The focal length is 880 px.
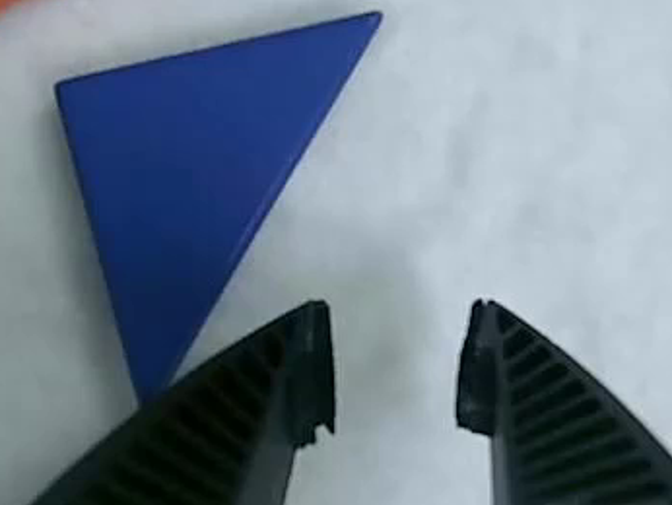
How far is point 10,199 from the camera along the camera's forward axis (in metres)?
0.16

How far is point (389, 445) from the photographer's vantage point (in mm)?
169

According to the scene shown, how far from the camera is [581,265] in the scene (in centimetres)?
17.3

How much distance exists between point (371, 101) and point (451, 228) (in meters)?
0.03

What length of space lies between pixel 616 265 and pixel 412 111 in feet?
0.17

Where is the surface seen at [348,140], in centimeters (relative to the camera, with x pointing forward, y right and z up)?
(16.8, 0.2, 2.1)

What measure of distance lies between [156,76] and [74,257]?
0.118 feet

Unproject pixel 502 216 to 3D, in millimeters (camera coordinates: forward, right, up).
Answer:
(171, 32, 7)

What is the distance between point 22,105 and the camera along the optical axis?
0.528 feet

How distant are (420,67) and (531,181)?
1.23 inches

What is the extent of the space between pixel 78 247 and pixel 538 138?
90 millimetres

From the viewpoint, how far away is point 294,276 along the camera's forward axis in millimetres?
167

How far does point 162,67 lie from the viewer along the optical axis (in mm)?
156

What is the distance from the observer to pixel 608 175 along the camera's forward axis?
0.17 metres

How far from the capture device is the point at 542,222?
0.565 ft

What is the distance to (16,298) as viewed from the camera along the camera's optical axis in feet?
0.53

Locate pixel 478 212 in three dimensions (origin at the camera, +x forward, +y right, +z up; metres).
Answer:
(0.171, 0.028, 0.008)
